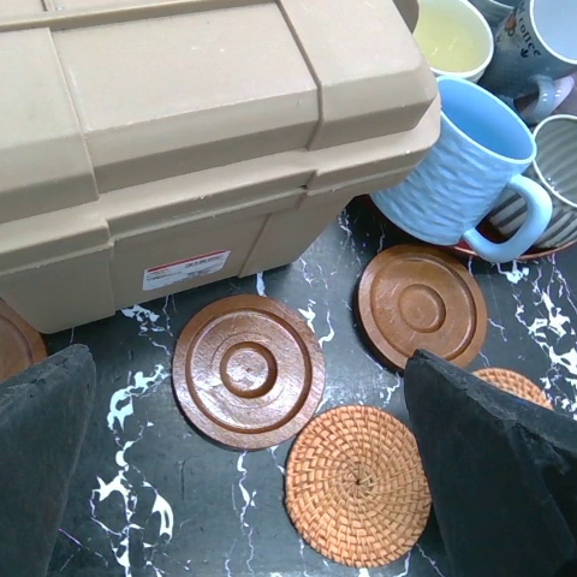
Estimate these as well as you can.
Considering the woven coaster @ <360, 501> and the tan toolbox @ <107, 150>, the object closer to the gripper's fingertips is the tan toolbox.
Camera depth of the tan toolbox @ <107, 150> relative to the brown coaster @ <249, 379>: closer.
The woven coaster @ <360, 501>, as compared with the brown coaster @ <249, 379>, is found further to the right in the image.
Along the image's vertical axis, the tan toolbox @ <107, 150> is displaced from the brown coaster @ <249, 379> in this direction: up.
